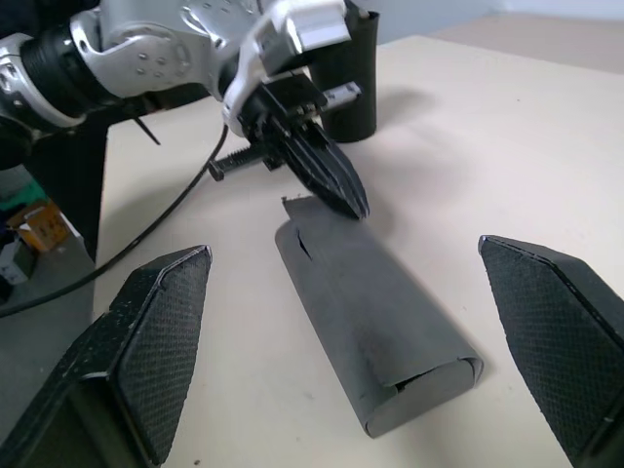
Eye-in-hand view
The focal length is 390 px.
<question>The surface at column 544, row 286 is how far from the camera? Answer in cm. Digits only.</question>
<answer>7.5</answer>
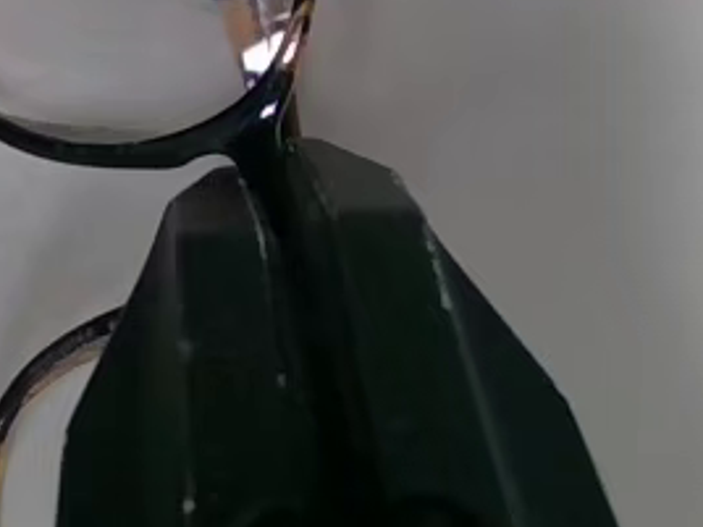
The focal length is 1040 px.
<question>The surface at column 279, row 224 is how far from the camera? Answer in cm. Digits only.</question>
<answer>8.5</answer>
